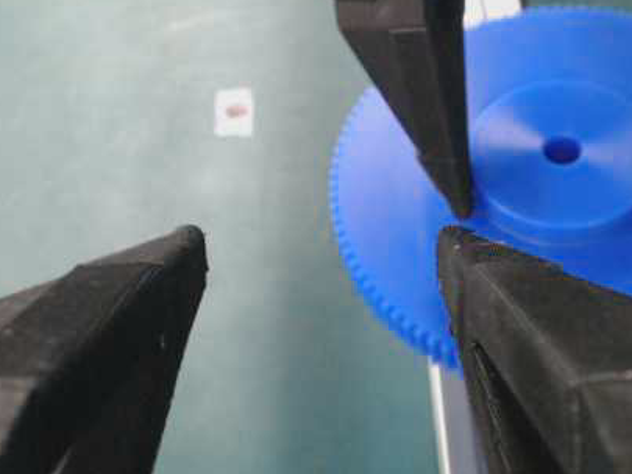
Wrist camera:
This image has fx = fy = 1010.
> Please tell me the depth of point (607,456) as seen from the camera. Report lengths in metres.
0.086 metres.
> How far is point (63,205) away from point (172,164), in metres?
0.052 metres.
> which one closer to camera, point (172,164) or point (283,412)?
Point (283,412).
